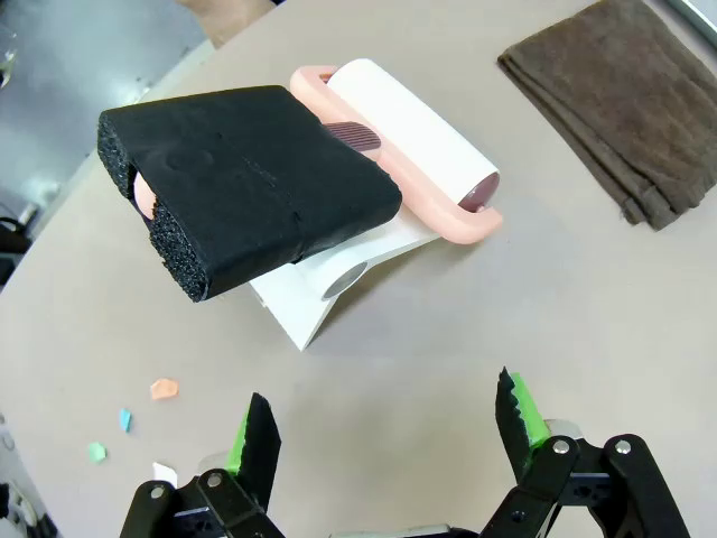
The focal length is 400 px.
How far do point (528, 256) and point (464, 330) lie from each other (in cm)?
6.1

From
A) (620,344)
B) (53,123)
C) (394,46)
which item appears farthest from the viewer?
(53,123)

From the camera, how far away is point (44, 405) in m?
0.278

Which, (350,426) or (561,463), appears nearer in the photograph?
(561,463)

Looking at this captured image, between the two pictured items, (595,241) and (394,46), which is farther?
(394,46)

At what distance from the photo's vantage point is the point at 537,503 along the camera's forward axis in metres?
0.070

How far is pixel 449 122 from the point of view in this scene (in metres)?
0.251

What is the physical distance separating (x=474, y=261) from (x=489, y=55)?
15.6 cm

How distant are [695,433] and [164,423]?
38.1 cm

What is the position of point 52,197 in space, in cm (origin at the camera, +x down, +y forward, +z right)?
(-30.5, 103.4, -104.5)

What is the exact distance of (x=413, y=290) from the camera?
0.243 m

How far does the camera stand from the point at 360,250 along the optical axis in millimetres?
159

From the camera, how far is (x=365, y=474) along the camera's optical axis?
235 mm

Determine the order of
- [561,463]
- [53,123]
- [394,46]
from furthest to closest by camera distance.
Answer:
[53,123]
[394,46]
[561,463]

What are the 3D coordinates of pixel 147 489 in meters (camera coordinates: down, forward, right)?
(0.051, 0.083, -0.056)

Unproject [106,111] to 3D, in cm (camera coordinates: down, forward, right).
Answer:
(-6.0, 10.7, -8.7)

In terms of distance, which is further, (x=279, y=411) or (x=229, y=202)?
(x=279, y=411)

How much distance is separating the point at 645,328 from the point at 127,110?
0.295 metres

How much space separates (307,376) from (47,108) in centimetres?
118.0

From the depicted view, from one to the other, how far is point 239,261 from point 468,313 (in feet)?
0.548

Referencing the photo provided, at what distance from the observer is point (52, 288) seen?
0.287 m

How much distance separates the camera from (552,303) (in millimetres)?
230

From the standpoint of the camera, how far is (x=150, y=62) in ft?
3.257
